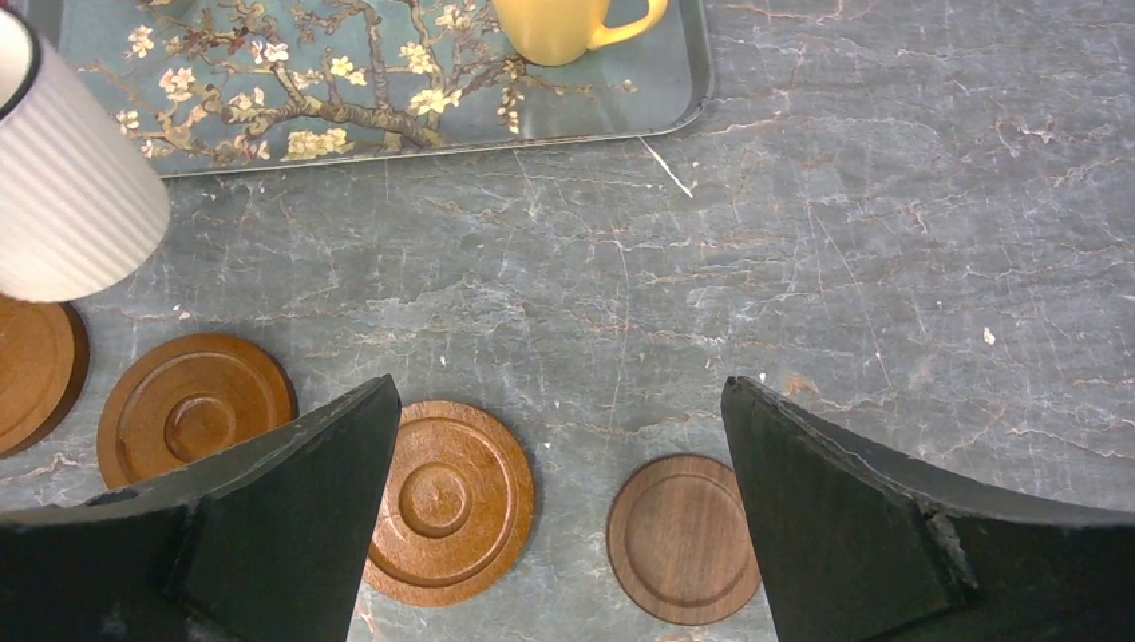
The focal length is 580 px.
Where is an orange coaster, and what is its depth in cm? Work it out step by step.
Position in the image: (459, 498)
Opposite edges: (434, 605), (480, 409)
Span in the image = sqrt((480 - 434)^2 + (605 - 409)^2) = 201 px
True span ≈ 10.5 cm
Distance from the camera = focal length * true span / span in the image = 580 * 10.5 / 201 = 30.3 cm
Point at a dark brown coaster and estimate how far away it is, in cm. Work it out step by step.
Position in the image: (202, 395)
Opposite edges: (98, 436), (276, 363)
Span in the image = sqrt((276 - 98)^2 + (436 - 363)^2) = 192 px
True span ≈ 10.6 cm
Distance from the camera = focal length * true span / span in the image = 580 * 10.6 / 192 = 32.0 cm
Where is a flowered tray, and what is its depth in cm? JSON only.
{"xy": [242, 83], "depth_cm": 38.1}
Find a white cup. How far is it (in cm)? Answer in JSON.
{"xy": [84, 201], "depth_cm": 23.4}
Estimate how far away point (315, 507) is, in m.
0.100
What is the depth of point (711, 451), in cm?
33.4
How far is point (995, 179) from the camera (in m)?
0.374
